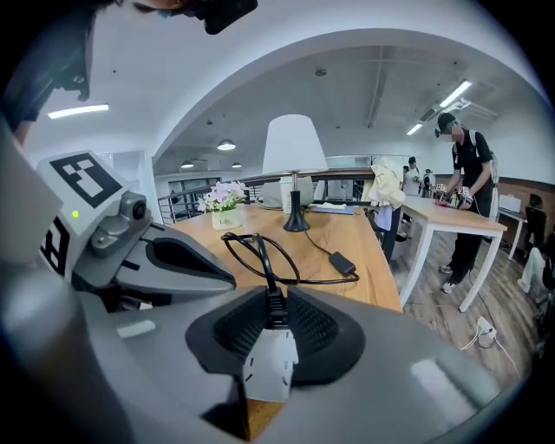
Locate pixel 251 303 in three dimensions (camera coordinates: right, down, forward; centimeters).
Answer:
(-1.8, 5.6, 8.1)

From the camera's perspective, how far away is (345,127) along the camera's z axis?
12.801 ft

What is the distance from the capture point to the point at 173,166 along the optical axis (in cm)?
420.3

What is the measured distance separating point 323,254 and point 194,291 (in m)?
0.262

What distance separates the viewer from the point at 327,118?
3.426m

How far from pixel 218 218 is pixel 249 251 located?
240 mm

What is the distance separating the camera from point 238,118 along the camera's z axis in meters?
3.103

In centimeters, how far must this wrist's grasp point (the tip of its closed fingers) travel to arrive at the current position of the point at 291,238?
28.5

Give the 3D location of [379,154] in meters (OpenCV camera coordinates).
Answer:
(3.893, -2.557, 3.929)

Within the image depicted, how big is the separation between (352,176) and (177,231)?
3.048ft

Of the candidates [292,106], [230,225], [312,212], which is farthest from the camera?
[292,106]

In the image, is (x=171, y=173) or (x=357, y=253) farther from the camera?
(x=171, y=173)

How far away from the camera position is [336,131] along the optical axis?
4.179 m

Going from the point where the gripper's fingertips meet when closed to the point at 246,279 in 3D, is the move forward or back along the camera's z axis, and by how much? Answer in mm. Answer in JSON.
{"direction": "forward", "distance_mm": 120}

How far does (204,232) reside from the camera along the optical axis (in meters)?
0.485

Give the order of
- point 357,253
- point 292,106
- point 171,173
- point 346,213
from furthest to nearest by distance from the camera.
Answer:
point 171,173 > point 292,106 > point 346,213 > point 357,253

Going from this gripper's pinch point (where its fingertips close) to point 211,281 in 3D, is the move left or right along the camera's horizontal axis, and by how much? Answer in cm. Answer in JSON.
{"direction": "left", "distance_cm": 5.2}

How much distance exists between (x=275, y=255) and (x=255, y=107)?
3.977 meters

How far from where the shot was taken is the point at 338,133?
4199 millimetres

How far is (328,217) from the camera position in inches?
22.07

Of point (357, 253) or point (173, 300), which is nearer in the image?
point (173, 300)

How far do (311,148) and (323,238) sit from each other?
253 mm

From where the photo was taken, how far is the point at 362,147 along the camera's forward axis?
13.658 feet

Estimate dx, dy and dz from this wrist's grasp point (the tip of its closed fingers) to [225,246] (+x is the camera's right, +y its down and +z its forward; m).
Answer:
(-0.145, 0.019, 0.257)

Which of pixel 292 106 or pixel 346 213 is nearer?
pixel 346 213

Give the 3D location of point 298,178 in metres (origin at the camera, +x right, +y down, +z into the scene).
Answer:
(0.120, -0.242, 0.701)

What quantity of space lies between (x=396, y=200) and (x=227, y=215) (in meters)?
0.890
